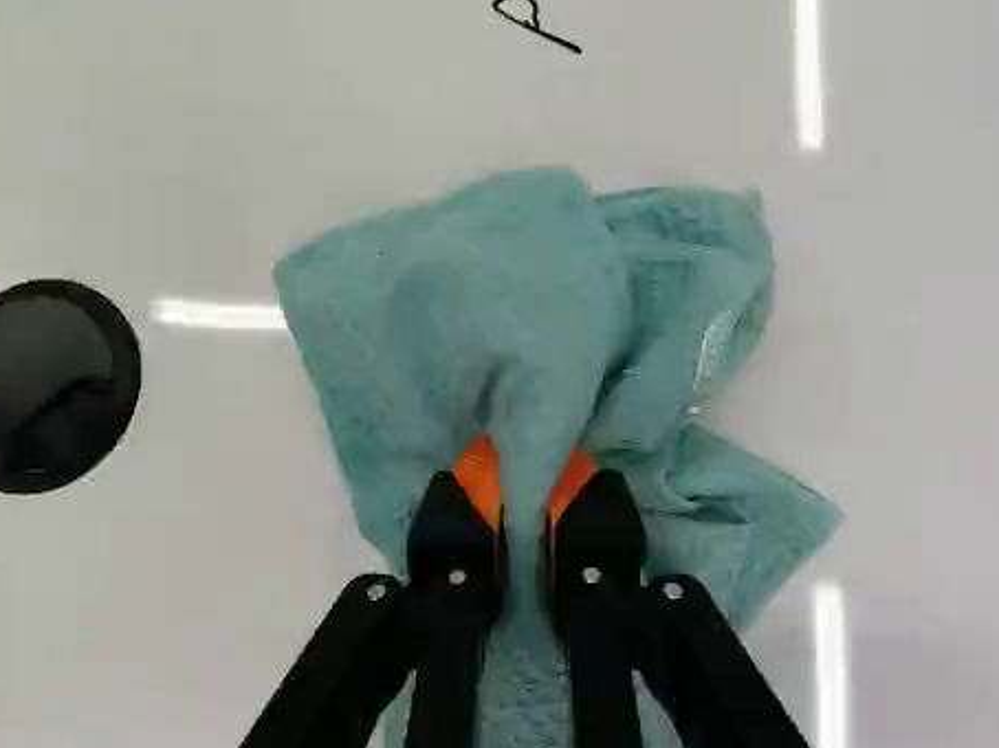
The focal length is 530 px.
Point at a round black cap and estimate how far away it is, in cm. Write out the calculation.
Pixel: (40, 386)
Edges: (38, 280), (38, 493)
Size in the image = 493 - 280 = 213 px
Physical size ≈ 9.1 cm
Depth = focal length · physical size / size in the image = 530 · 9.1 / 213 = 22.6 cm
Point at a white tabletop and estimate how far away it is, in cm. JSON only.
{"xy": [126, 656], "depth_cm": 20.2}
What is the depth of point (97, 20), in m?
0.243
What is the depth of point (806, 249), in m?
0.222
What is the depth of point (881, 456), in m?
0.209
